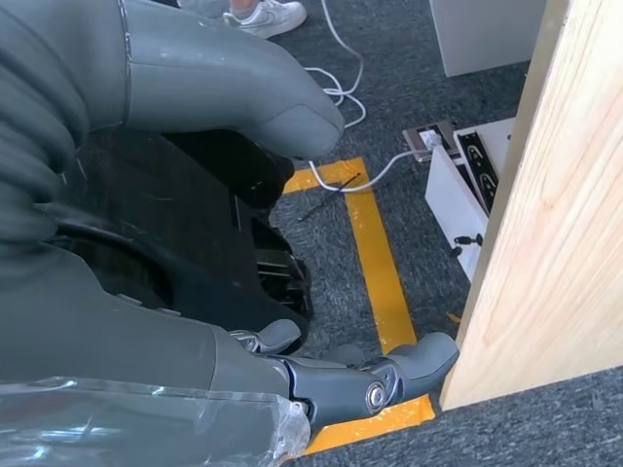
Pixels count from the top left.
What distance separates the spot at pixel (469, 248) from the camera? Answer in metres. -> Approximately 0.703 m.
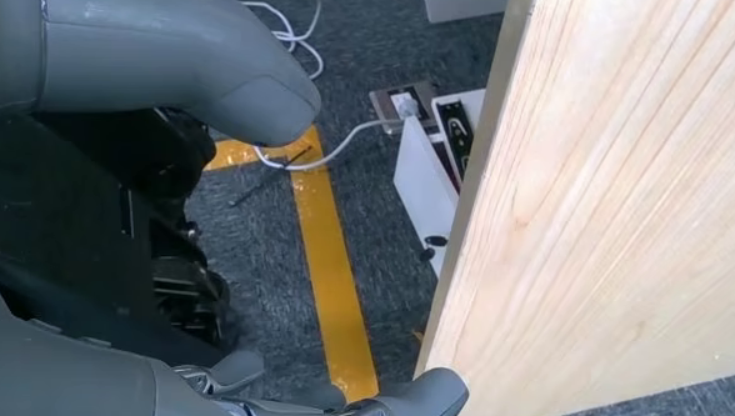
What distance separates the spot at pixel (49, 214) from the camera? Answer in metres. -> Approximately 0.227 m.
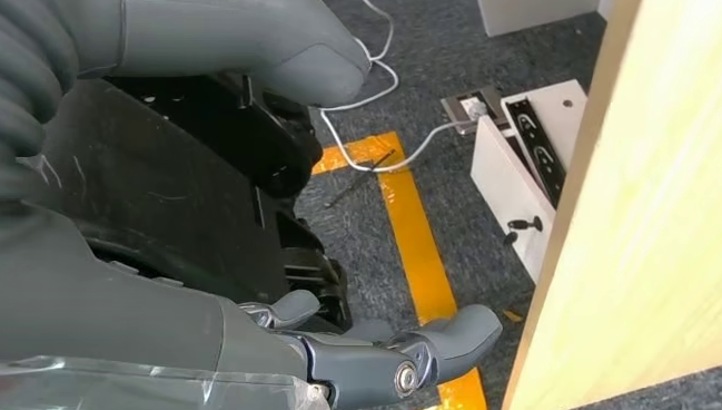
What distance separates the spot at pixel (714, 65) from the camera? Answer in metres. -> Approximately 0.193 m.
